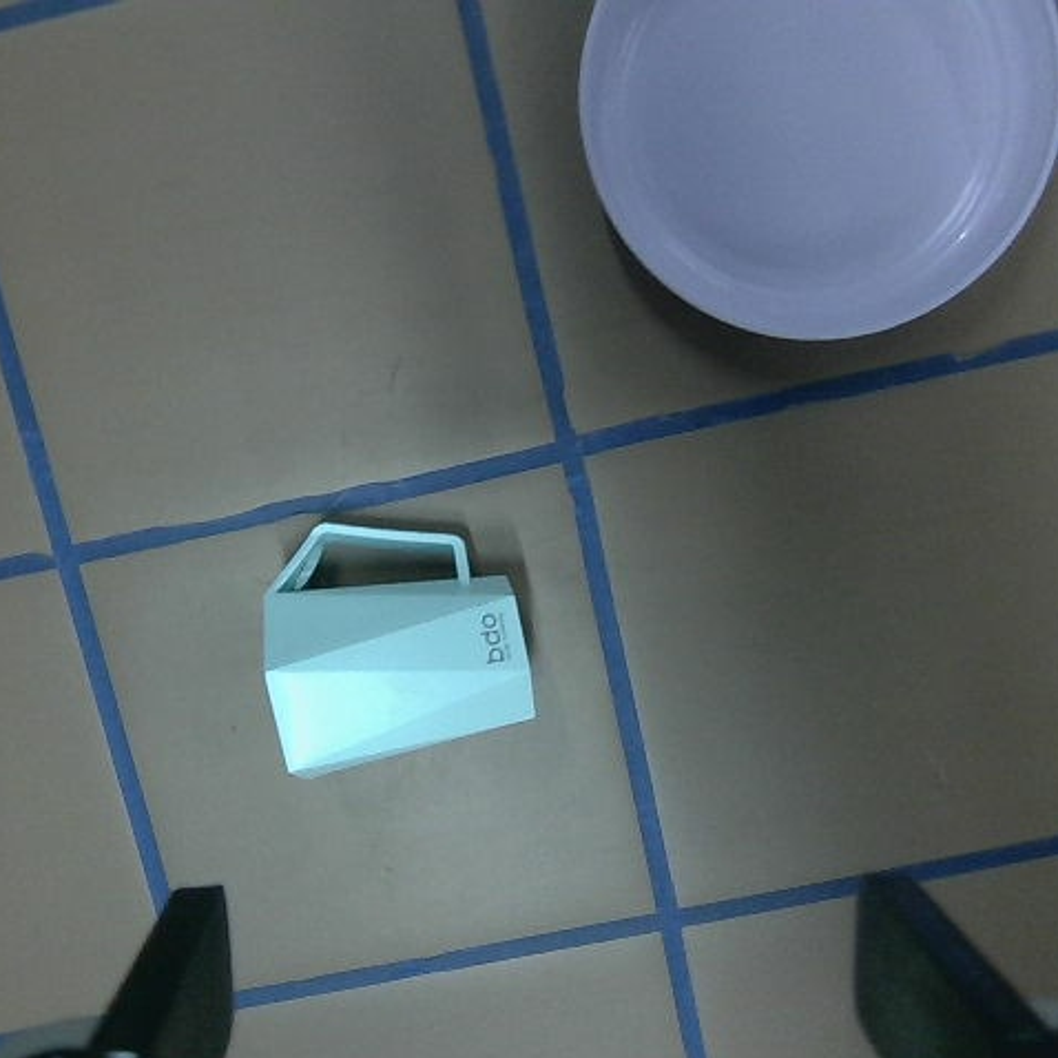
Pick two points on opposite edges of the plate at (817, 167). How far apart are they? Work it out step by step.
Actual span ≈ 19.0 cm
Opposite edges: (592, 169), (1050, 169)
Span in the image = 1050 - 592 = 458 px
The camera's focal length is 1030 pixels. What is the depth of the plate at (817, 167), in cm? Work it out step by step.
Distance from the camera = focal length · actual span / span in the image = 1030 · 19.0 / 458 = 42.7 cm
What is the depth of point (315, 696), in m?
0.413
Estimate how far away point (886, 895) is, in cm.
13.7
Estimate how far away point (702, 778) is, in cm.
49.3
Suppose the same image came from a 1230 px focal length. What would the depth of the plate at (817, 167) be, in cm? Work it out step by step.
Distance from the camera = focal length · actual span / span in the image = 1230 · 19.0 / 458 = 51.0 cm
